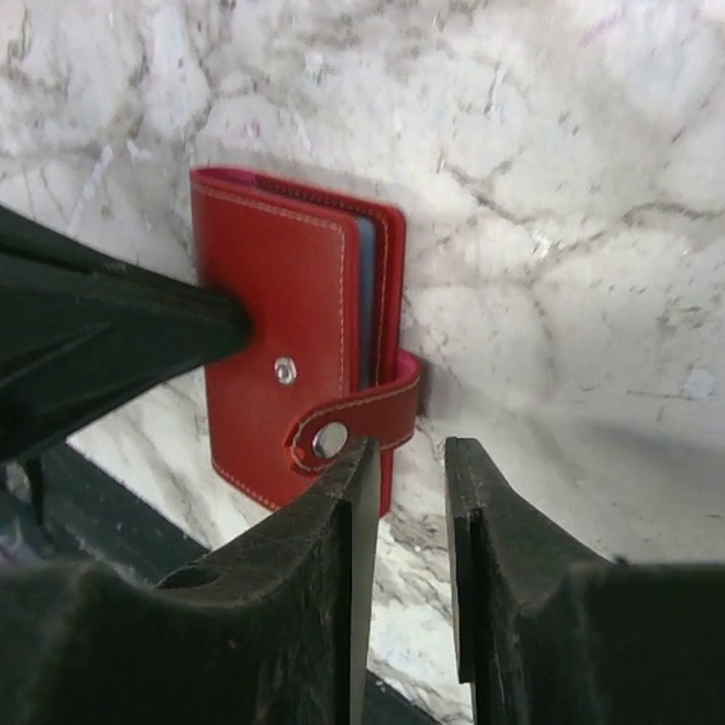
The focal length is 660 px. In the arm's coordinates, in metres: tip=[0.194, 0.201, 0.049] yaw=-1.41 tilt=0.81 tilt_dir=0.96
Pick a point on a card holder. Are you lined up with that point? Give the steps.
Card holder: at (281, 242)
Spot straight below the gripper: (499, 397)
Offset right in the picture ≈ -0.061 m
Offset up in the picture ≈ 0.038 m
Picture right, in the arm's axes = (cos(yaw), sin(yaw)) = (cos(-1.41), sin(-1.41)) = (0.160, -0.987)
Picture up, in the arm's axes = (-sin(yaw), cos(yaw)) = (0.987, 0.160)
Move = offset right · picture right + offset up · picture up = -0.061 · (0.160, -0.987) + 0.038 · (0.987, 0.160) = (0.028, 0.066) m
Goal = tip + move = (0.194, 0.201) + (0.028, 0.066) = (0.222, 0.267) m
Length of the move = √(0.028² + 0.066²) = 0.072 m
Lined up (within 0.02 m)? 0.072 ≥ 0.02, so no
